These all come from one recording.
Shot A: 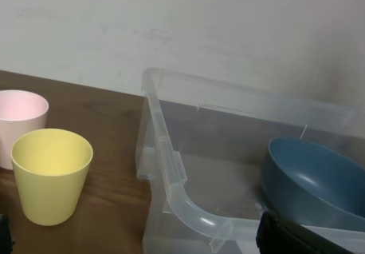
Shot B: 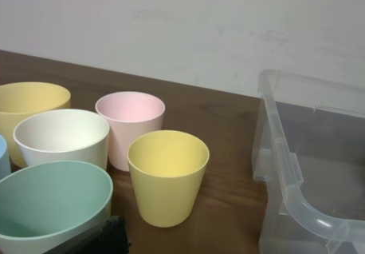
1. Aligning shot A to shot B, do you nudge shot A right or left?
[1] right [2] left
1
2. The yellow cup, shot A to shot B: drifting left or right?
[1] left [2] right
2
